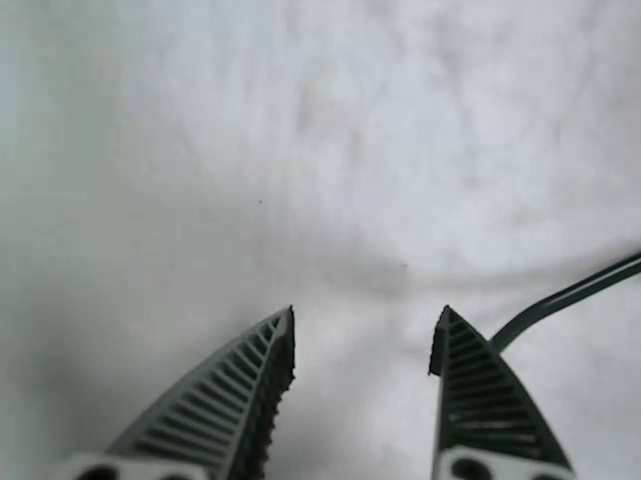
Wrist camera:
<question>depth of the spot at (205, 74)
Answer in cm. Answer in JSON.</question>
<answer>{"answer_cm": 14}</answer>
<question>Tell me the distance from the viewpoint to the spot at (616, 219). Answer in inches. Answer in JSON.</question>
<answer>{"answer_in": 5}</answer>
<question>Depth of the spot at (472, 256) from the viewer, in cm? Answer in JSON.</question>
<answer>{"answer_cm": 13}</answer>
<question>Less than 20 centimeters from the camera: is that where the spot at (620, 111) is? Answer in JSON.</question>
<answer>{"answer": true}</answer>
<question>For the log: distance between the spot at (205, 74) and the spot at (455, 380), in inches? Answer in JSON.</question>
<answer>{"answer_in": 4}</answer>
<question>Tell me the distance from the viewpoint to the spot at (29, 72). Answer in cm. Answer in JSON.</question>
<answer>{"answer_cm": 14}</answer>
